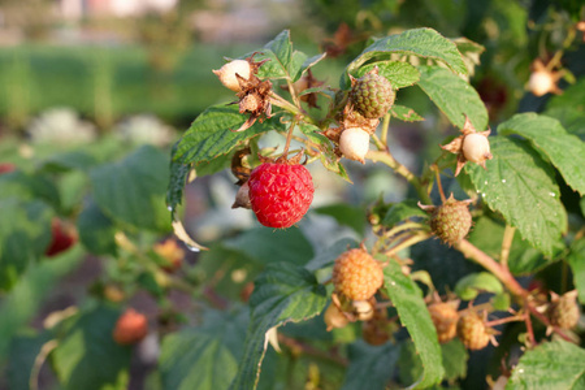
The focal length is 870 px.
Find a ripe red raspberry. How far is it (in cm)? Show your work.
Pixel: (280, 193)
Opposite edges: (269, 226), (290, 164)
Apparent size = sqrt((290 - 269)**2 + (226 - 164)**2) = 65 px
Actual size ~ 2.0 cm
Depth = focal length * actual size / apparent size = 870 * 2.0 / 65 = 26.8 cm
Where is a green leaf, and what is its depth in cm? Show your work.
Pixel: (521, 191)
Opposite edges: (490, 137), (557, 245)
Apparent size = sqrt((557 - 490)**2 + (245 - 137)**2) = 127 px
Actual size ~ 4.3 cm
Depth = focal length * actual size / apparent size = 870 * 4.3 / 127 = 29.5 cm
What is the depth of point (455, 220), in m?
0.281
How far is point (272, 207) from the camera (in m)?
0.268
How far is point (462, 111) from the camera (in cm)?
29.7
